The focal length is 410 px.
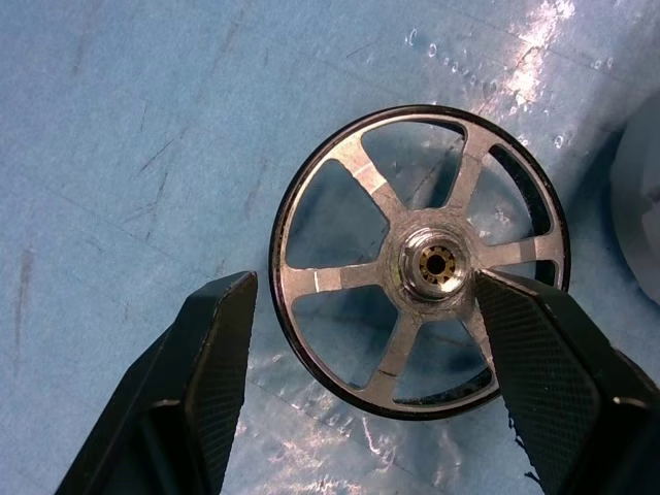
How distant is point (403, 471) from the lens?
131 mm

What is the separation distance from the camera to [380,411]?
0.358ft

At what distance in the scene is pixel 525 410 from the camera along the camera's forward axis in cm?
8.2

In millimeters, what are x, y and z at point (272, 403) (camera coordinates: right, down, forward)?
(-20, 51, 139)

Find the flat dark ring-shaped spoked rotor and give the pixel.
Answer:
(419, 260)

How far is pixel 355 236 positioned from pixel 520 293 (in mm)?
62

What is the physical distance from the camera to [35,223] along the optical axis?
0.157 meters

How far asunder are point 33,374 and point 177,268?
0.072 metres

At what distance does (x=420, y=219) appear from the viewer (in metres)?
0.108

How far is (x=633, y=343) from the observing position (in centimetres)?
12.3

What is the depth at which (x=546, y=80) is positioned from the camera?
0.129 m

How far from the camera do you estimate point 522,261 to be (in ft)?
0.365

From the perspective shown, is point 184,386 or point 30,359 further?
point 30,359

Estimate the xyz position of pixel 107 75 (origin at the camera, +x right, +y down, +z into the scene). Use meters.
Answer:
(-0.085, -0.068, 0.155)

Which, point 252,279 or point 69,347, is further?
point 69,347

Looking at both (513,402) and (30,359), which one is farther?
(30,359)

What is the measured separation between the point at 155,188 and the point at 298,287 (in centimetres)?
7.5

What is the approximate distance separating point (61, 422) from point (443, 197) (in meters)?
0.160
